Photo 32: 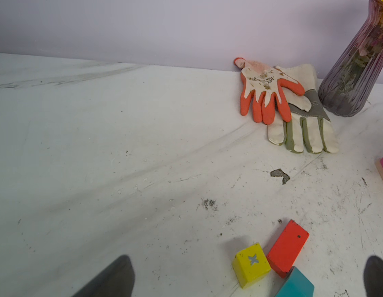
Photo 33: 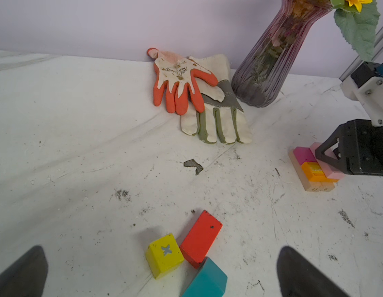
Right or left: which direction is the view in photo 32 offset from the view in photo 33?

left

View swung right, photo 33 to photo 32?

no

